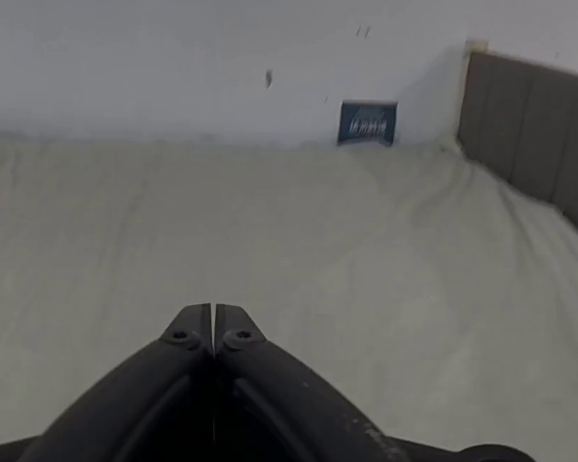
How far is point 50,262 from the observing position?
512 mm

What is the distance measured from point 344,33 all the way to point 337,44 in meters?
0.038

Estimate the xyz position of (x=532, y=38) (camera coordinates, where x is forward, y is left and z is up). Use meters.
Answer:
(1.103, -0.847, 0.575)

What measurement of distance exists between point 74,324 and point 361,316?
34.3 centimetres

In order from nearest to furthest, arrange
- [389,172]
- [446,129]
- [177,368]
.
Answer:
[177,368], [389,172], [446,129]

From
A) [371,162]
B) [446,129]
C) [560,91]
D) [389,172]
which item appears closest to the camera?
[560,91]

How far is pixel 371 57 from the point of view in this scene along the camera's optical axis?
3.580 feet

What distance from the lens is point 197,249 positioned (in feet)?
1.966

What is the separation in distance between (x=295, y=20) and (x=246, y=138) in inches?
14.86

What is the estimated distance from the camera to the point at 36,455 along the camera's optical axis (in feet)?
0.167

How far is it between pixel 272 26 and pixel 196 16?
21.8 centimetres

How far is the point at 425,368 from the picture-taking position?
17.15 inches

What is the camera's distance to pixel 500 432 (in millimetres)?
359

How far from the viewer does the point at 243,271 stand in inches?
22.23

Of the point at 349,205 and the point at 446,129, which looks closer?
the point at 349,205

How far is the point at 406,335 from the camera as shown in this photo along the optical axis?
0.477 meters

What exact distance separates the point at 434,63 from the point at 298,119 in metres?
0.458

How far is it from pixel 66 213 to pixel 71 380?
1.208 ft

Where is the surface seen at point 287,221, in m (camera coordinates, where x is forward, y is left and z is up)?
(0.699, 0.003, 0.016)

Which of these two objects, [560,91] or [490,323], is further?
[560,91]

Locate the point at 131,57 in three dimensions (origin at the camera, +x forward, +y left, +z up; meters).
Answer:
(1.012, 0.448, 0.489)

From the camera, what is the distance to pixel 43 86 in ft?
3.341

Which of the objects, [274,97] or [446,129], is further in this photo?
[446,129]
